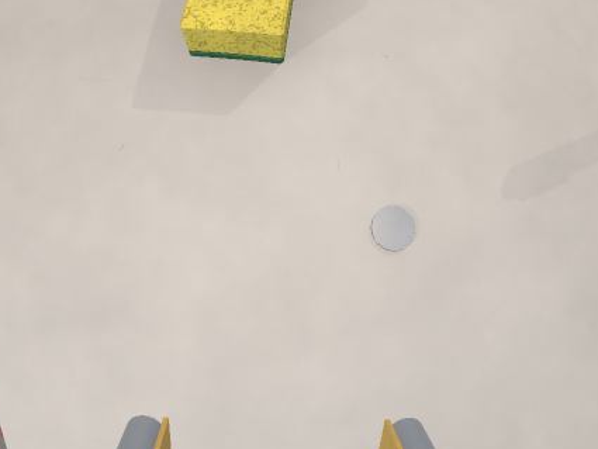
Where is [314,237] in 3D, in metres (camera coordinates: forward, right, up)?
(0.251, 0.008, -0.007)

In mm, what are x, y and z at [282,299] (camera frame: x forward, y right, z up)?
(243, -9, -40)

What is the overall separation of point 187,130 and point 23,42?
150 mm

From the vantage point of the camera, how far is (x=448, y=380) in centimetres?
23.9

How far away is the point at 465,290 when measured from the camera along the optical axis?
0.249 m

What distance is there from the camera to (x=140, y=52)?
0.269 meters

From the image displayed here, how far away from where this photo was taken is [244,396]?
0.233m

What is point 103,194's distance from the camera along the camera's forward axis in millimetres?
250

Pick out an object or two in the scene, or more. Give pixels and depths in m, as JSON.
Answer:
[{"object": "coin", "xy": [393, 228], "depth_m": 0.251}]

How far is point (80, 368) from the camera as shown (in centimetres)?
23.0

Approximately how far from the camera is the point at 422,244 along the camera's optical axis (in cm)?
25.3

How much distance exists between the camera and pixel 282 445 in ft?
0.749
